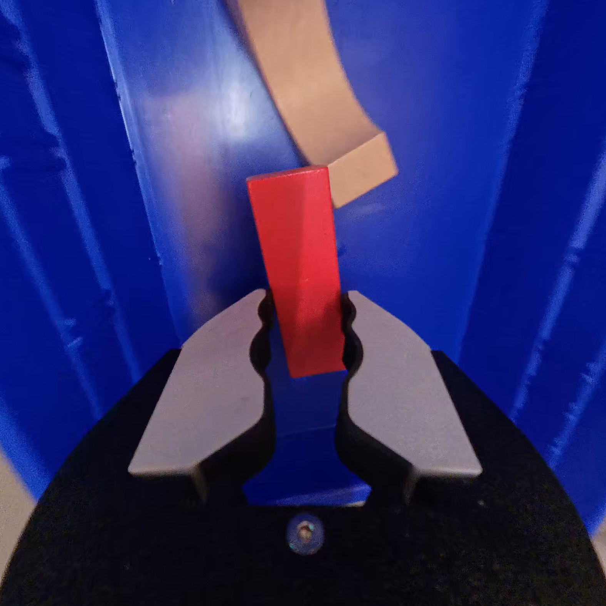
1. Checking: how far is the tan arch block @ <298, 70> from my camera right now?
around 131 millimeters
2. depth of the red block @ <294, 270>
around 123 millimeters
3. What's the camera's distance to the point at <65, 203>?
around 95 millimeters
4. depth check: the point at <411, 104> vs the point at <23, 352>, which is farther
the point at <411, 104>
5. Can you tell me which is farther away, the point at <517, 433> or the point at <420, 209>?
the point at <420, 209>
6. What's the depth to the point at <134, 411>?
around 73 millimeters
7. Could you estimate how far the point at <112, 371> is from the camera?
around 111 millimeters
